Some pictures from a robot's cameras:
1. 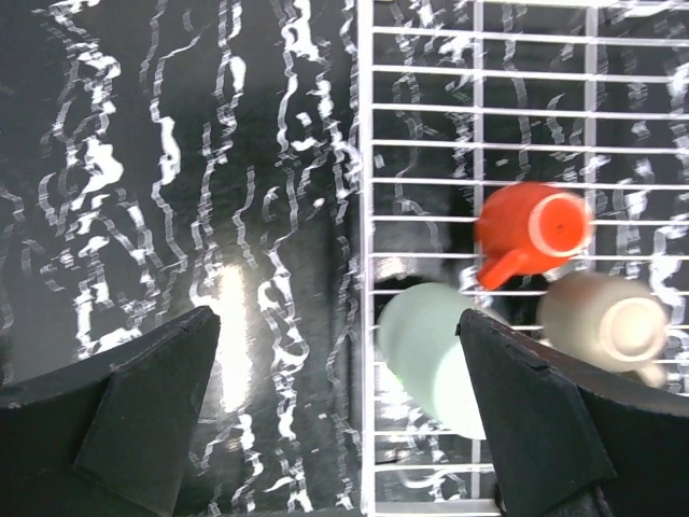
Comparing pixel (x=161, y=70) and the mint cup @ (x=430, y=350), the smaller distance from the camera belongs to the mint cup @ (x=430, y=350).
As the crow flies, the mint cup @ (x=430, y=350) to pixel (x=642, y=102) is 0.310 m.
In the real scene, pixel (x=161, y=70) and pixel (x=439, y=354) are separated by 0.303 m, point to point.
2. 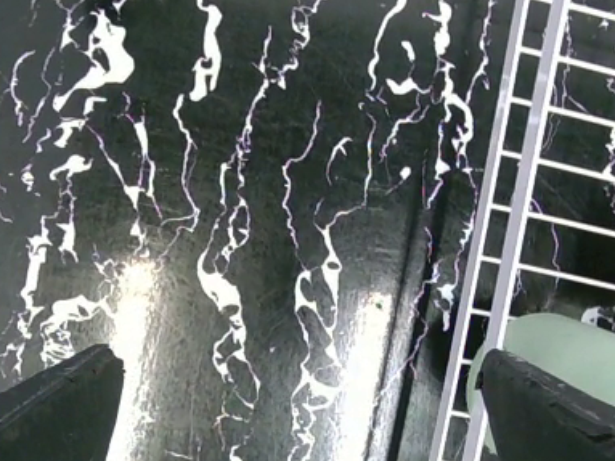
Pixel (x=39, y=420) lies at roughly 0.102 m from the camera.
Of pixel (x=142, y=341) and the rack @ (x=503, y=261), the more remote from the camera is pixel (x=142, y=341).
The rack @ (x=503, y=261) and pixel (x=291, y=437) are 0.163 m apart.
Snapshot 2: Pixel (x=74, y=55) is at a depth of 0.345 m.
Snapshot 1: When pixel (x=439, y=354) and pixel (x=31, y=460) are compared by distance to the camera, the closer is pixel (x=31, y=460).
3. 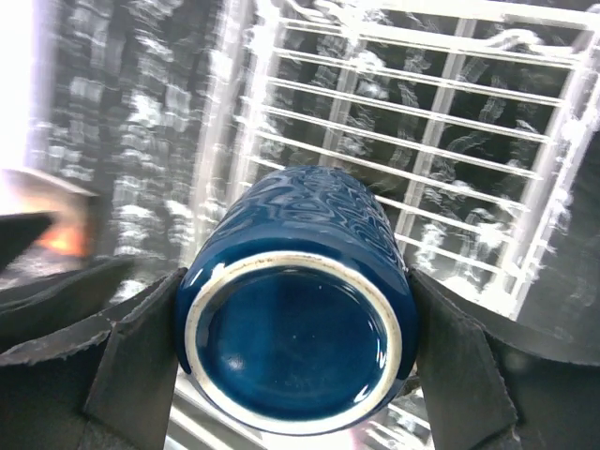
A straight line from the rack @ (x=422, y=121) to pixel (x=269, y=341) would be 0.296 m long.
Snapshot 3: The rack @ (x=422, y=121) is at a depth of 0.349 m.
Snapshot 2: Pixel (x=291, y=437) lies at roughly 0.341 m from the camera.
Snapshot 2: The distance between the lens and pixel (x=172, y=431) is 0.337 m.
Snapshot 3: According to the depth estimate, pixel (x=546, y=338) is 0.079 m from the camera.
